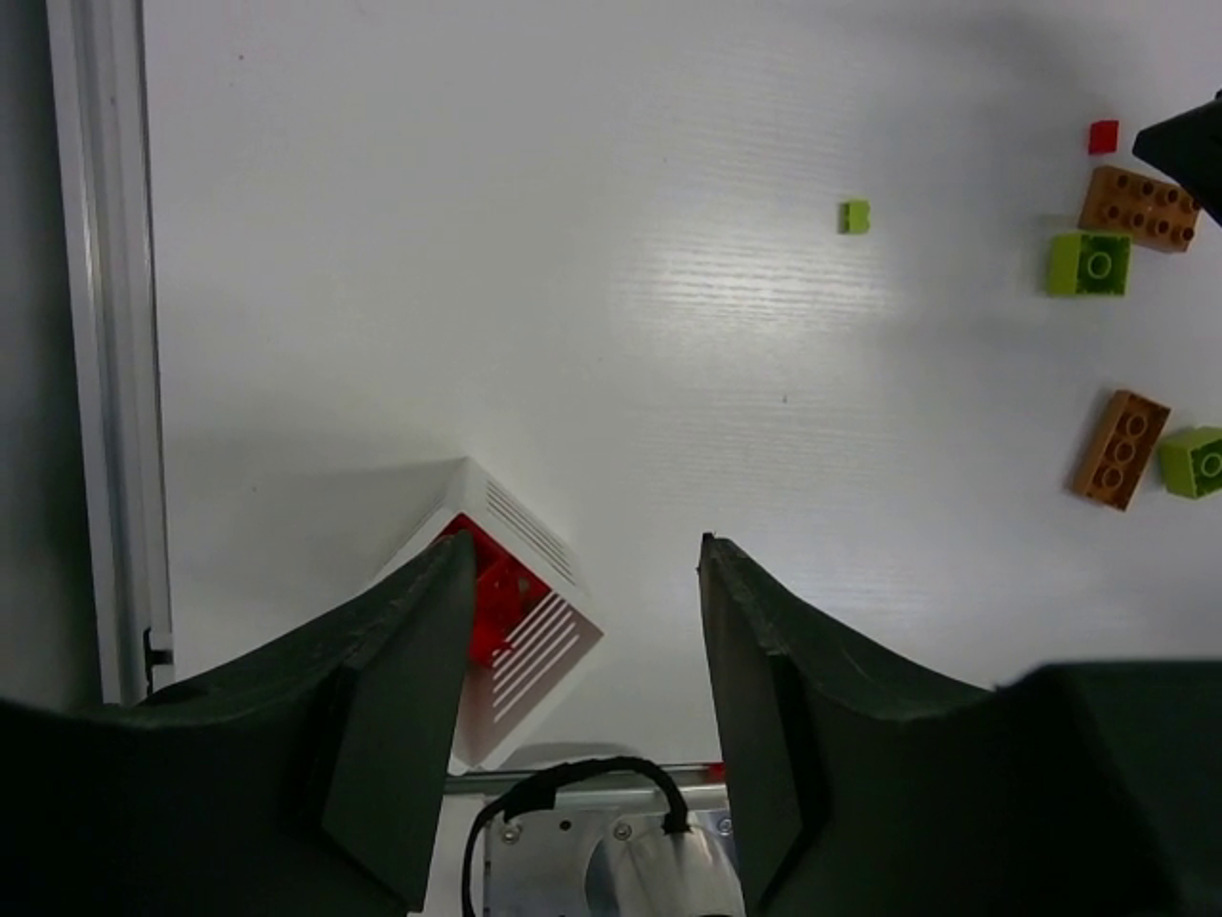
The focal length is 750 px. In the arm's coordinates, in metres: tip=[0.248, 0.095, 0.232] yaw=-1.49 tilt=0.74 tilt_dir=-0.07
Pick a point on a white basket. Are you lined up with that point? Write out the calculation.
White basket: at (510, 696)
Spot straight below the gripper: (539, 434)
Offset right in the image ≈ -0.017 m
Offset up in the image ≈ -0.102 m
Image right, in the arm's axes = (cos(yaw), sin(yaw)) = (cos(-1.49), sin(-1.49)) = (0.081, -0.997)
Image up, in the arm's axes = (-sin(yaw), cos(yaw)) = (0.997, 0.081)
Move = offset right × image right + offset up × image up = -0.017 × (0.081, -0.997) + (-0.102) × (0.997, 0.081) = (-0.103, 0.009) m
Goal = tip + move = (0.248, 0.095) + (-0.103, 0.009) = (0.145, 0.104) m
Distance to move = √((-0.103)² + 0.009²) = 0.103 m
Lined up (within 0.02 m)? 0.103 ≥ 0.02, so no
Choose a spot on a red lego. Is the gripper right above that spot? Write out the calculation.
Red lego: at (1104, 132)
Spot straight below the gripper: (539, 434)
Offset right in the image ≈ 0.297 m
Offset up in the image ≈ 0.153 m
Image right, in the arm's axes = (cos(yaw), sin(yaw)) = (cos(-1.49), sin(-1.49)) = (0.081, -0.997)
Image up, in the arm's axes = (-sin(yaw), cos(yaw)) = (0.997, 0.081)
Move = offset right × image right + offset up × image up = 0.297 × (0.081, -0.997) + 0.153 × (0.997, 0.081) = (0.177, -0.284) m
Goal = tip + move = (0.248, 0.095) + (0.177, -0.284) = (0.425, -0.189) m
Distance to move = √(0.177² + (-0.284)²) = 0.335 m
Lined up (within 0.02 m)? 0.335 ≥ 0.02, so no
